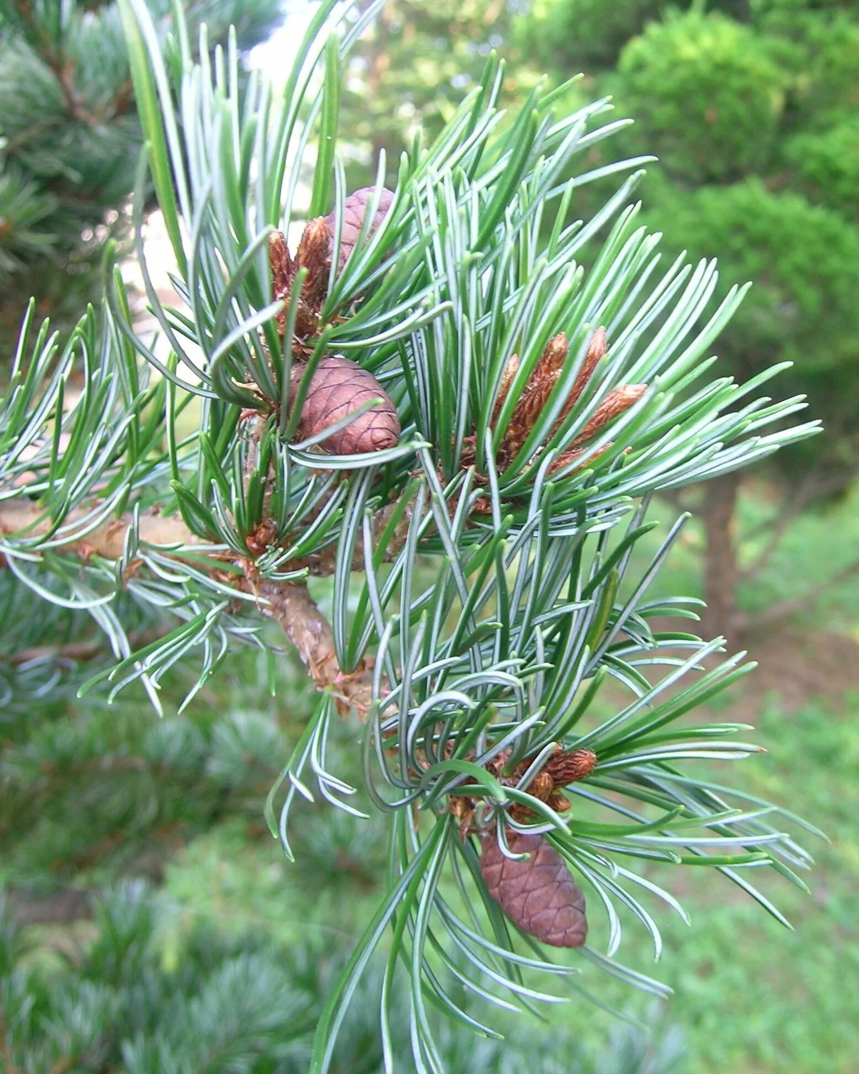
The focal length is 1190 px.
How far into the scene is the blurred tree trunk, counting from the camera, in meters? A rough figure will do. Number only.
4.3

